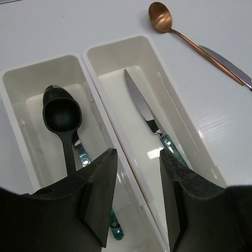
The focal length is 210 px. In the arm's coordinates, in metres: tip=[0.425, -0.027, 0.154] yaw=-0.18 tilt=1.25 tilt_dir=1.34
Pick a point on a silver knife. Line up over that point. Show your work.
Silver knife: at (138, 103)
Going straight down, the gripper lands at: (130, 168)
Gap right in the picture ≈ 0.014 m
Gap up in the picture ≈ 0.104 m
Picture right, in the arm's axes = (cos(yaw), sin(yaw)) = (cos(-0.18), sin(-0.18)) = (0.984, -0.179)
Picture up, in the arm's axes = (-sin(yaw), cos(yaw)) = (0.179, 0.984)
Move = gap right · picture right + gap up · picture up = 0.014 · (0.984, -0.179) + 0.104 · (0.179, 0.984) = (0.032, 0.100) m
New position = tip + move = (0.425, -0.027) + (0.032, 0.100) = (0.457, 0.073) m
Distance to move = √(0.032² + 0.100²) = 0.105 m
Already lined up (within 0.02 m)? 0.105 ≥ 0.02, so no
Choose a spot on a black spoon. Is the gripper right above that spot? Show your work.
Black spoon: at (61, 113)
Going straight down, the gripper lands at: (130, 168)
Gap right in the picture ≈ -0.087 m
Gap up in the picture ≈ 0.072 m
Picture right, in the arm's axes = (cos(yaw), sin(yaw)) = (cos(-0.18), sin(-0.18)) = (0.984, -0.179)
Picture up, in the arm's axes = (-sin(yaw), cos(yaw)) = (0.179, 0.984)
Move = gap right · picture right + gap up · picture up = -0.087 · (0.984, -0.179) + 0.072 · (0.179, 0.984) = (-0.073, 0.086) m
New position = tip + move = (0.425, -0.027) + (-0.073, 0.086) = (0.352, 0.059) m
Distance to move = √((-0.073)² + 0.086²) = 0.113 m
Lined up (within 0.02 m)? 0.113 ≥ 0.02, so no
